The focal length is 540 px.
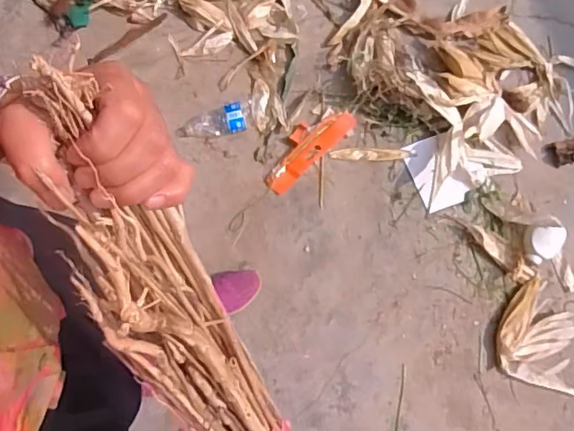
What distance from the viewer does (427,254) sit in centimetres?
141.6

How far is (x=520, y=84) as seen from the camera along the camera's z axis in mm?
1537

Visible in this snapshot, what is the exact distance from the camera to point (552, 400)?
1.337 m

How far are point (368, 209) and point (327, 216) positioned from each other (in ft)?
0.362

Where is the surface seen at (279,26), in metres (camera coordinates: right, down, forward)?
(-0.022, -0.551, 1.527)

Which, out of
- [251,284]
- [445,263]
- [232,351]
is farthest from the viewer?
[445,263]

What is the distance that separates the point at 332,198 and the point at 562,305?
0.613 meters

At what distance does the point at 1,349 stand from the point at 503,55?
60.82 inches

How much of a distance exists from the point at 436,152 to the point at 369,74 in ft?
0.903

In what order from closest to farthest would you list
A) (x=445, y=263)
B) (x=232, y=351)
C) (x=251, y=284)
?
(x=232, y=351), (x=251, y=284), (x=445, y=263)

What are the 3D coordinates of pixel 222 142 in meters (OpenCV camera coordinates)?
(-0.179, -0.204, 1.476)

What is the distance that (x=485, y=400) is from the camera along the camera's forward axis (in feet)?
4.386

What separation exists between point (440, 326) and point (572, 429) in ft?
1.160

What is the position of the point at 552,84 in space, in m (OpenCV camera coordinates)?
(0.750, -0.376, 1.542)

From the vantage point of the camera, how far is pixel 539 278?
1.399 metres

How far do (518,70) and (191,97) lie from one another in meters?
0.935

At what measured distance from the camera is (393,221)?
143.4cm

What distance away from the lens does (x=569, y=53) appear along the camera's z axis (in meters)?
1.595

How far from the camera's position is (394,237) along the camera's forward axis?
4.670ft

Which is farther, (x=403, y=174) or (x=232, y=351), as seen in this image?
(x=403, y=174)

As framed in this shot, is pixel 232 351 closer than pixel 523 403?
Yes

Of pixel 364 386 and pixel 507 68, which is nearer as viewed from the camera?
pixel 364 386

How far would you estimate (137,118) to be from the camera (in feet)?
0.835
